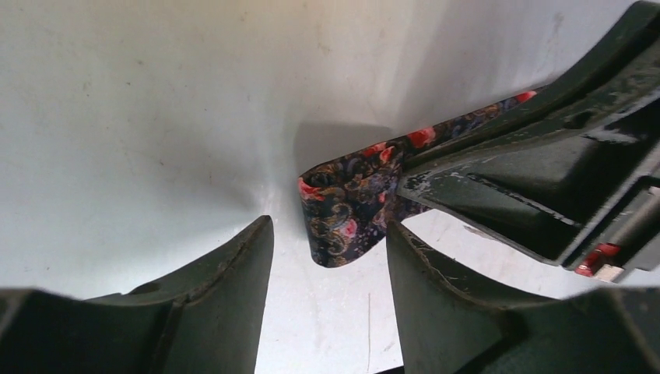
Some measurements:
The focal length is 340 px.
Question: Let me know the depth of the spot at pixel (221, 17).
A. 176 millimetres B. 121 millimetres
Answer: B.

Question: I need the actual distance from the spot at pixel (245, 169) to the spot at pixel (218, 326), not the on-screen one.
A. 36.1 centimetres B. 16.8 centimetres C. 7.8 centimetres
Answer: C.

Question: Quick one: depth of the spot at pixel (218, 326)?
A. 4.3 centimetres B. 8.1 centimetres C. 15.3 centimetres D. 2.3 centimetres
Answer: B.

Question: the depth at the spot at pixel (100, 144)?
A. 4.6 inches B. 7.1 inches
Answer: A.

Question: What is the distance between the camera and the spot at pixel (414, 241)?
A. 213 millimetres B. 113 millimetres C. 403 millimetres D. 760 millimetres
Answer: B.

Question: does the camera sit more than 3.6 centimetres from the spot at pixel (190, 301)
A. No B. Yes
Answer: B.

